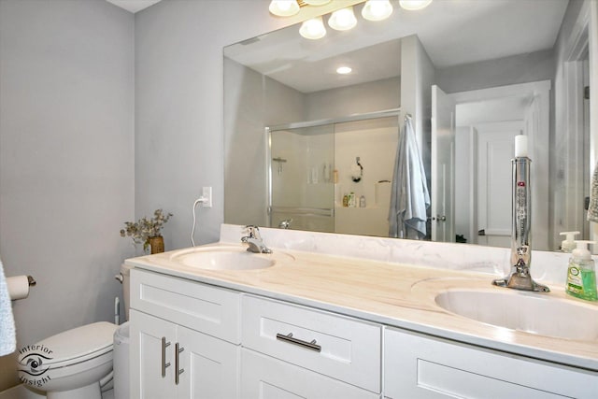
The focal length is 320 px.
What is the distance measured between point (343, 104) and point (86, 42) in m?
1.69

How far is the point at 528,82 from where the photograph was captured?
103 cm

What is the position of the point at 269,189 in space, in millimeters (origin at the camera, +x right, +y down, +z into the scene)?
(-151, -53, 1649)

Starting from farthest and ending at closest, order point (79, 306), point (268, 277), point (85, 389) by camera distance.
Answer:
1. point (79, 306)
2. point (85, 389)
3. point (268, 277)

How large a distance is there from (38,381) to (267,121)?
5.06 feet

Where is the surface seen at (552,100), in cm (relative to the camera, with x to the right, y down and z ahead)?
(79, -31, 100)

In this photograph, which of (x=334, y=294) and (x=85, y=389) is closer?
(x=334, y=294)

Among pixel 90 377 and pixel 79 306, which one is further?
pixel 79 306

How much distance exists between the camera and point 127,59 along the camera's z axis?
2.20 metres

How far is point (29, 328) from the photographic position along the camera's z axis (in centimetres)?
173

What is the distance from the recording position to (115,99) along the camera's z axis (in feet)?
6.98

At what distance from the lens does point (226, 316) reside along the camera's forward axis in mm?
998

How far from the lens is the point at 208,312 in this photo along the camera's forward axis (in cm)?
105

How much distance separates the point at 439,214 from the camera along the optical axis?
1182 mm

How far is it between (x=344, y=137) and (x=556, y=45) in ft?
2.49

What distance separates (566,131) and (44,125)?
7.82ft

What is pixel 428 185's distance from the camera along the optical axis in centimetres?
120

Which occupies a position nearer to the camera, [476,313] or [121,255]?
[476,313]

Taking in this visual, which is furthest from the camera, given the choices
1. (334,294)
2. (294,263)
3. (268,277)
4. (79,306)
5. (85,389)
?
(79,306)

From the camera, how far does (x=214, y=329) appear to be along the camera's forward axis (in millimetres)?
1026

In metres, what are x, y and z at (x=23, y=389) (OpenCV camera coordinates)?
(-1.44, 0.99, 1.68)

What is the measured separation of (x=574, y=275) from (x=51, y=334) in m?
2.41

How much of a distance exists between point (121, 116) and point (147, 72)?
0.34m
